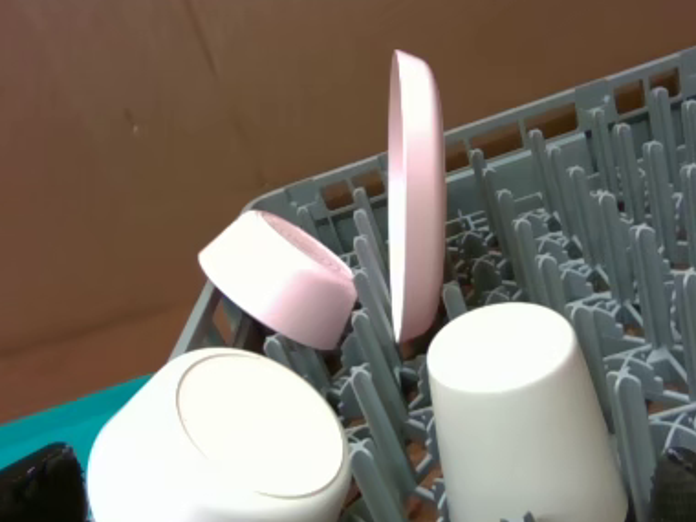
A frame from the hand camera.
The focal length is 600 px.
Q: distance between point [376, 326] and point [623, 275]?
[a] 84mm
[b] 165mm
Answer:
[b]
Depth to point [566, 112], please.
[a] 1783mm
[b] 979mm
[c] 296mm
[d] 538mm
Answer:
[d]
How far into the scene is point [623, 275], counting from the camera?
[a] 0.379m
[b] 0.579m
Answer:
[a]
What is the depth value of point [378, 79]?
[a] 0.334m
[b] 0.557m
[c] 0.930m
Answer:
[b]
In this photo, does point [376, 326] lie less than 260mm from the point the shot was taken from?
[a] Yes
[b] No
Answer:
[b]
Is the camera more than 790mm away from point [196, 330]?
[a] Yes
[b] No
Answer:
[b]
